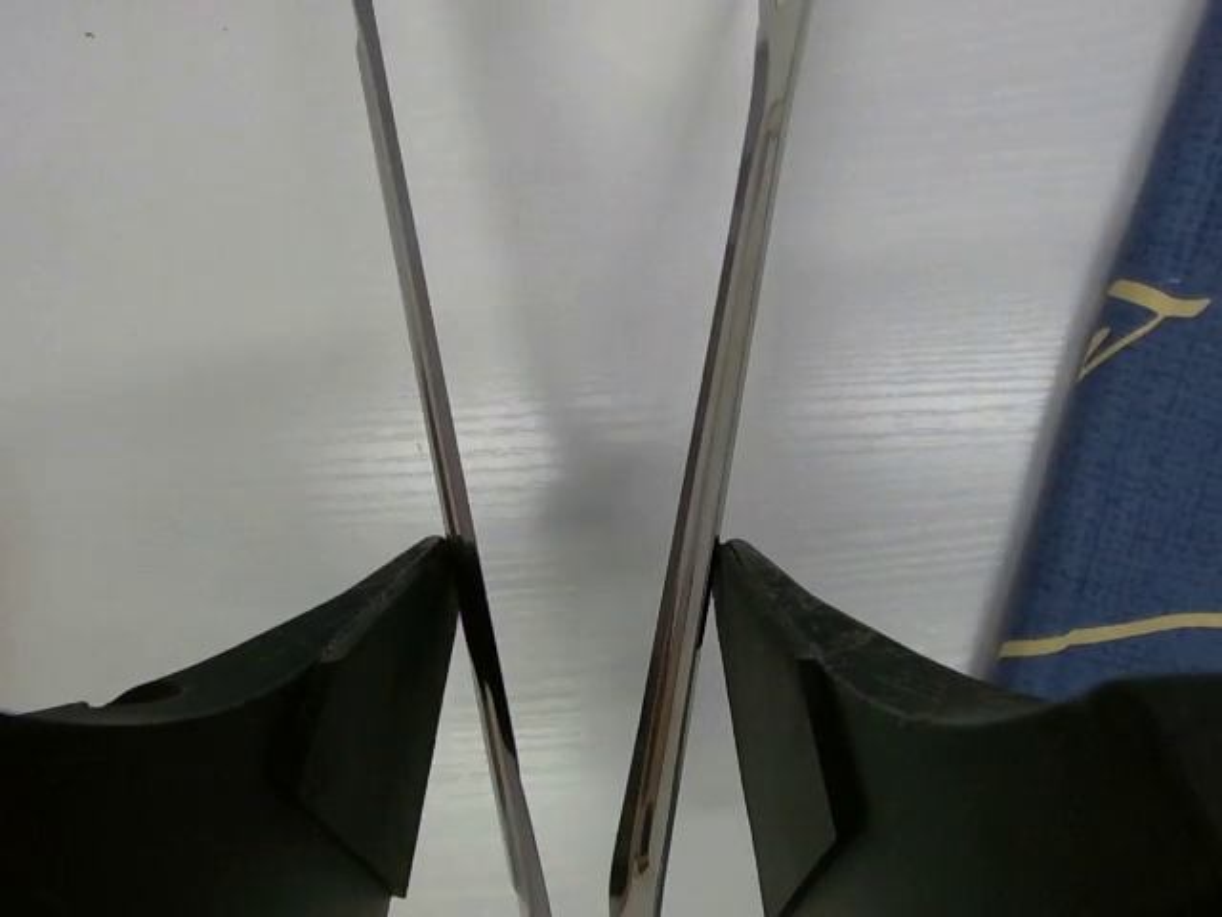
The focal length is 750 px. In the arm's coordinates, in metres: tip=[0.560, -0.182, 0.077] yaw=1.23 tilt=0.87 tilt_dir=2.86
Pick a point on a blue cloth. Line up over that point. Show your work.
Blue cloth: pixel (1117, 597)
Spot straight below the gripper: (608, 526)
Offset right in the picture ≈ 0.129 m
Offset up in the picture ≈ -0.018 m
Picture right, in the arm's axes = (cos(yaw), sin(yaw)) = (cos(1.23), sin(1.23)) = (0.334, 0.942)
Picture up, in the arm's axes = (-sin(yaw), cos(yaw)) = (-0.942, 0.334)
Move = offset right × picture right + offset up × picture up = 0.129 × (0.334, 0.942) + (-0.018) × (-0.942, 0.334) = (0.060, 0.116) m
Target = tip + move = (0.560, -0.182) + (0.060, 0.116) = (0.620, -0.066) m
Distance to move = √(0.060² + 0.116²) = 0.131 m
Lined up to begin with (within 0.02 m)? 0.131 ≥ 0.02, so no
